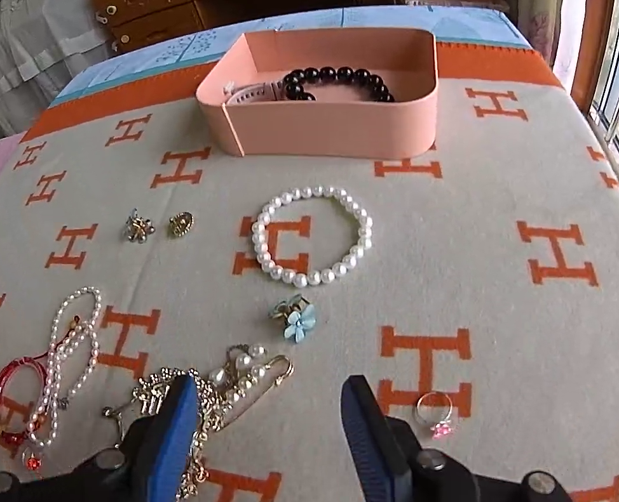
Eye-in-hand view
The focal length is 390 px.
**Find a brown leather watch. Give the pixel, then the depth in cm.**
No brown leather watch visible.

**Based on this photo, what's the distance between point (355, 176) and point (271, 40) in cm?**
Approx. 17.9 centimeters.

**Tell me the distance from the viewpoint to point (398, 134). [cm]**
Approx. 24.1 centimeters.

**camera to the pink tray at pixel (332, 132) distance pls
[cm]**
Approx. 25.4 centimeters.

**Locate a pink watch with one point.**
(252, 92)

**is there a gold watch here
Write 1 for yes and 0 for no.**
0

